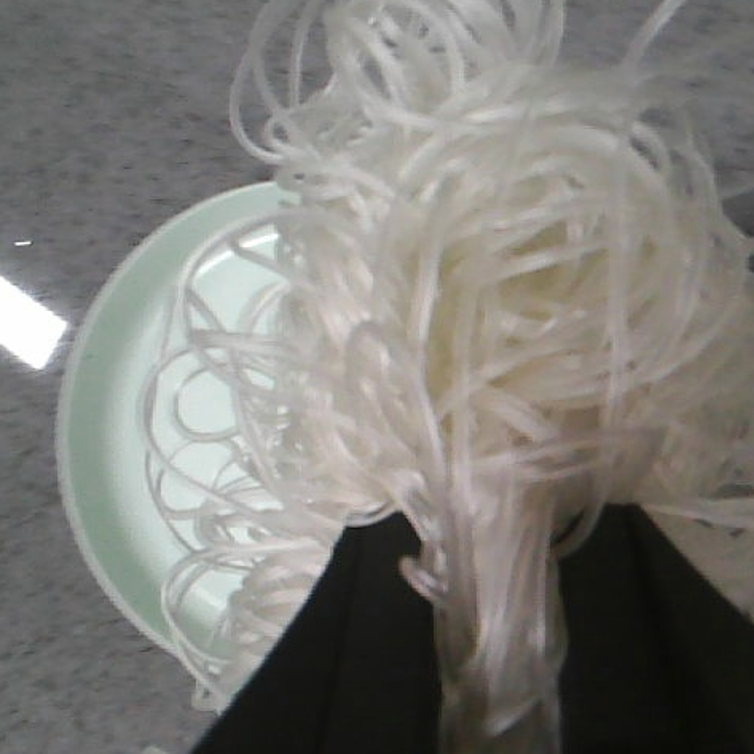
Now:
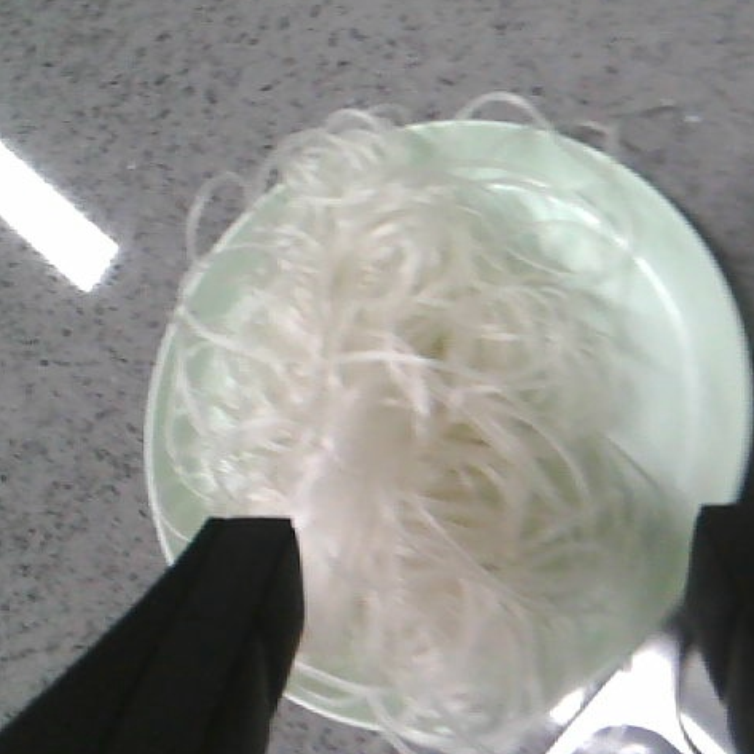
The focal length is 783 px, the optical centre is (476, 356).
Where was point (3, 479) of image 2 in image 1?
out of view
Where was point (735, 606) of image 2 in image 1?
on the gripper
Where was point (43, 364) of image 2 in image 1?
out of view
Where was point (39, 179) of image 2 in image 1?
out of view
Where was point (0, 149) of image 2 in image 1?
out of view
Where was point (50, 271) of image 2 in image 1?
out of view
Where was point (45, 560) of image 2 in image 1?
out of view
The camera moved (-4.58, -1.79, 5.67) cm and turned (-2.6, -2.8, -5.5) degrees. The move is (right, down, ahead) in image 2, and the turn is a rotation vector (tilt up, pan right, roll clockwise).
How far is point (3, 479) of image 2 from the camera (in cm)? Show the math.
Match in image 1: out of view, so can't triangulate
Depth ≈ 27.8 cm
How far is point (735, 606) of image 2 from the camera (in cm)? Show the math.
Match in image 1: it moves with the camera, so can't triangulate
Depth ≈ 9.1 cm
